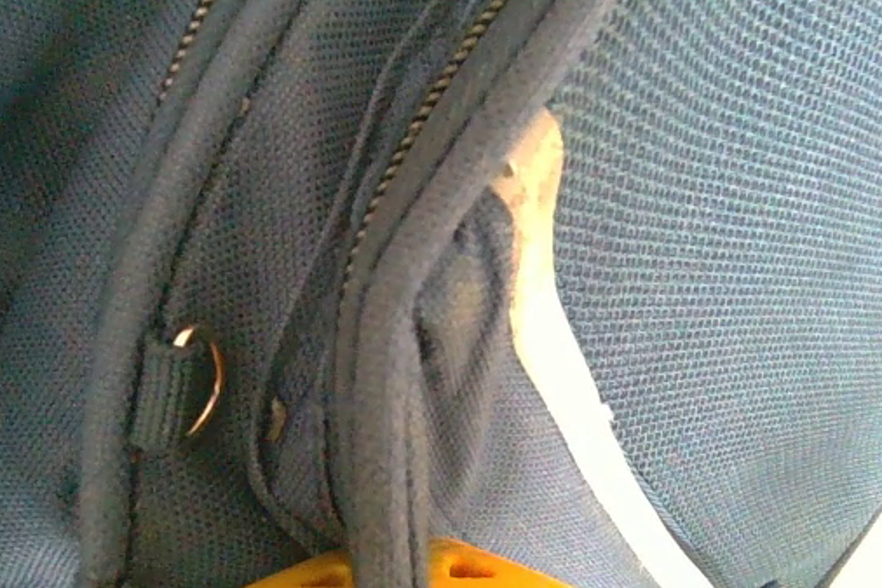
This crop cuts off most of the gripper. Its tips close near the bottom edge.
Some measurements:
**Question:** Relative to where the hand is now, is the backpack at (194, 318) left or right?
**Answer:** Left.

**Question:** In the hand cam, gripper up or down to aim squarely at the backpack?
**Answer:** Up.

